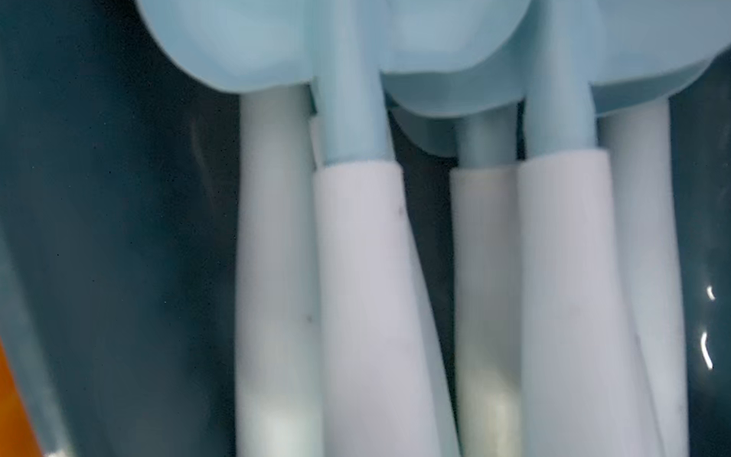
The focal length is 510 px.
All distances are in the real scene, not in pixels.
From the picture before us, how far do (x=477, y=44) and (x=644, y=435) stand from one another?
0.246 ft

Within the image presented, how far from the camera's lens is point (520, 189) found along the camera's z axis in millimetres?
107

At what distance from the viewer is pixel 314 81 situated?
10.3cm

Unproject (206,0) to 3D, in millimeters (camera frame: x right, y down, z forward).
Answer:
(-29, -39, 99)

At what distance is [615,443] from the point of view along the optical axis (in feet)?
0.293

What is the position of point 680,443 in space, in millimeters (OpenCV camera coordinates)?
(81, 52, 132)

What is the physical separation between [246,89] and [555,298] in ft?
0.228

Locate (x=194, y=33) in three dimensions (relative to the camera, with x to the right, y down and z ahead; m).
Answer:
(-0.032, -0.033, 0.099)

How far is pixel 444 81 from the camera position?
0.115 meters

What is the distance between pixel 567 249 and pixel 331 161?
1.84 inches

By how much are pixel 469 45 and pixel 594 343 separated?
0.188 ft

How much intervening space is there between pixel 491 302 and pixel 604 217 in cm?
2.9

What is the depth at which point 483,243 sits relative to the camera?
118 mm

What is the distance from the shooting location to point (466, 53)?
4.16 inches

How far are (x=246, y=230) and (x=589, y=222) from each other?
0.229 ft

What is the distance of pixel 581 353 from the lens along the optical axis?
9.3 cm

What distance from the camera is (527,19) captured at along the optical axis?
109 millimetres

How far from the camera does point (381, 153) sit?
98mm
